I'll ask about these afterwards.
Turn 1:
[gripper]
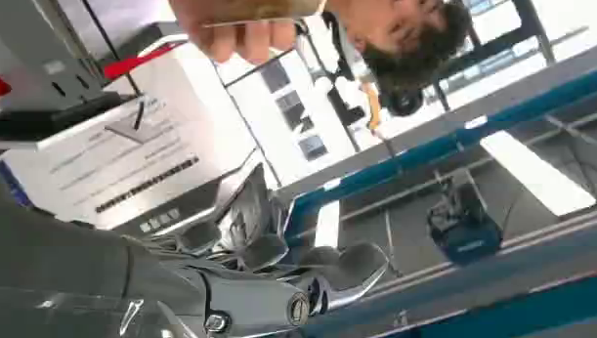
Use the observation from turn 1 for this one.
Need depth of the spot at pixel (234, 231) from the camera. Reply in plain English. Roughly 304 centimeters.
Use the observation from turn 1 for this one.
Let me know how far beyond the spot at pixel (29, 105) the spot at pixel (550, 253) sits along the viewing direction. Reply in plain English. Estimated 113 centimeters.
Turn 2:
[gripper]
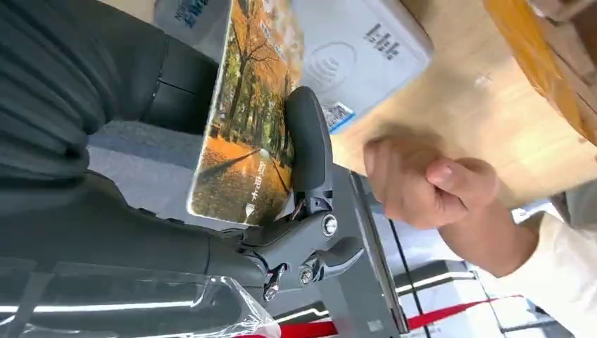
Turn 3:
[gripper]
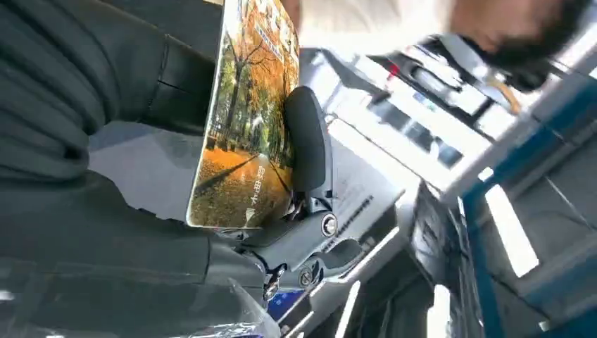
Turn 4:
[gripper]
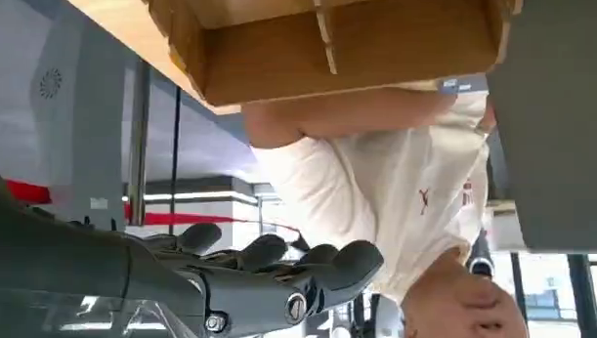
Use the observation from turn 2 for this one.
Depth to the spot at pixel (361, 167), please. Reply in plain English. Somewhere near 30 centimeters.
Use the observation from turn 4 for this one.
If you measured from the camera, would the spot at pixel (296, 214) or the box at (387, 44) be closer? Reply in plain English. the box at (387, 44)
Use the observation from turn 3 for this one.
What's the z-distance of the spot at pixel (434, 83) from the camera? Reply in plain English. 176 centimeters or so.
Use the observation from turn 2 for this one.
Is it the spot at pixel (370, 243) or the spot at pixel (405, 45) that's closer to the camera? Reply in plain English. That would be the spot at pixel (405, 45).
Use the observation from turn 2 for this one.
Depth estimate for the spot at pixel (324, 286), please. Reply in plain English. 108 centimeters from the camera.
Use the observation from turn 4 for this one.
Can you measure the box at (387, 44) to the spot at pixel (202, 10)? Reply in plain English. Straight line: 13 centimeters.
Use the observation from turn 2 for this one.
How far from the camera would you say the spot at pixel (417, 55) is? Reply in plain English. I'd say 15 centimeters.
